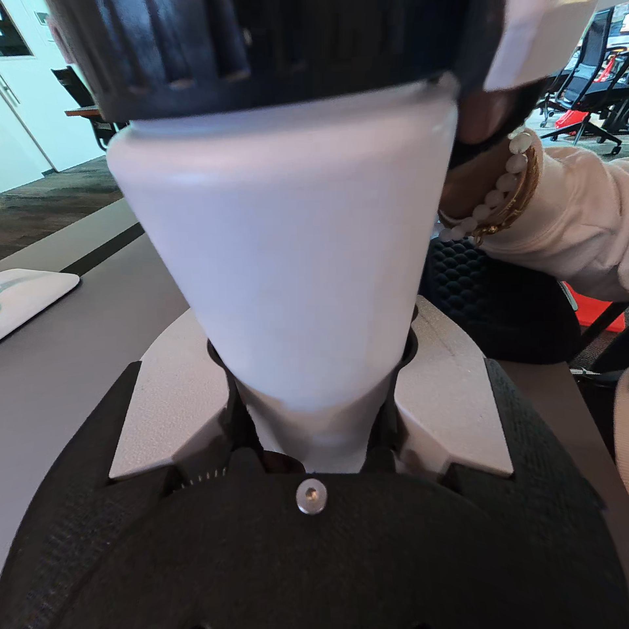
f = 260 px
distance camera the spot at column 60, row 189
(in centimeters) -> Roughly 318.8 centimeters
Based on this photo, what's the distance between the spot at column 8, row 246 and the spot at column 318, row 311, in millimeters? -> Roughly 3285 millimeters
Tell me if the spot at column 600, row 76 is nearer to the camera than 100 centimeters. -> No
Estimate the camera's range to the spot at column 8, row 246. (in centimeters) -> Roughly 213.9 centimeters
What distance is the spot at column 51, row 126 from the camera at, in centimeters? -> Roughly 364.2 centimeters
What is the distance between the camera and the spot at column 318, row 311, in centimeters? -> Roughly 5.6 centimeters
